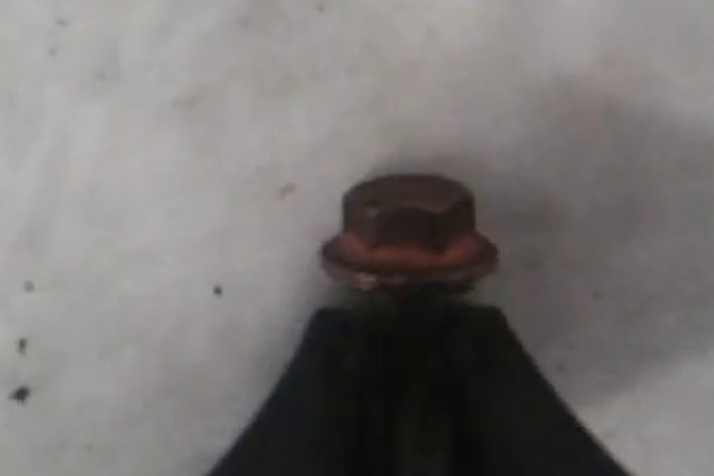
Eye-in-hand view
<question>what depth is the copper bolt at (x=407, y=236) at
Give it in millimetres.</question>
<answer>107 millimetres.</answer>
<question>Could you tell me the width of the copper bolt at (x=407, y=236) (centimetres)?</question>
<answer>About 1.6 centimetres, judging by the image.</answer>
